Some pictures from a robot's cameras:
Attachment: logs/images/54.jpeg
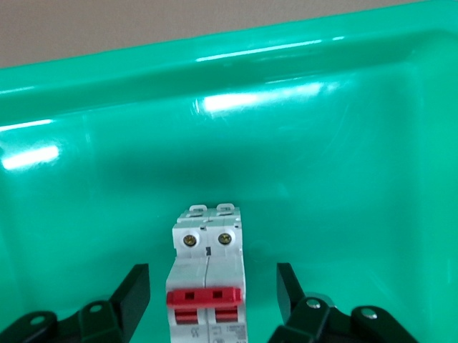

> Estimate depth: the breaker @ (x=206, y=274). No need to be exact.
13 centimetres
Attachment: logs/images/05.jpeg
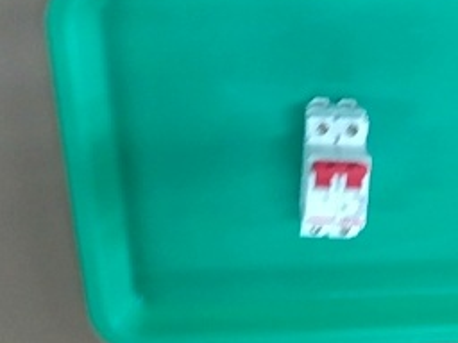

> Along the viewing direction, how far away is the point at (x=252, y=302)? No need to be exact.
50 centimetres
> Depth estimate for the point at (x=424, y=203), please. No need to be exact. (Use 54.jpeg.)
18 centimetres
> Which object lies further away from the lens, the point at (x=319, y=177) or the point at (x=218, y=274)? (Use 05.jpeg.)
the point at (x=218, y=274)
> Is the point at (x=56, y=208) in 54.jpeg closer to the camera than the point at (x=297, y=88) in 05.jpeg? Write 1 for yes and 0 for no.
1
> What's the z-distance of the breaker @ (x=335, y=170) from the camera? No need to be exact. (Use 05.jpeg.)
39 centimetres
